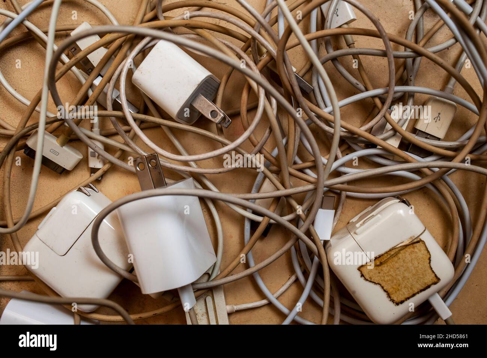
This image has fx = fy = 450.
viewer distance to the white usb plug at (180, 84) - 0.217 m
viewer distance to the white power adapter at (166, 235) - 0.203 m
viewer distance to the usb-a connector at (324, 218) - 0.229 m
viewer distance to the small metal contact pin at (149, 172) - 0.210 m
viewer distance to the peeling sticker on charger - 0.215 m
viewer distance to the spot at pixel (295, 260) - 0.236 m
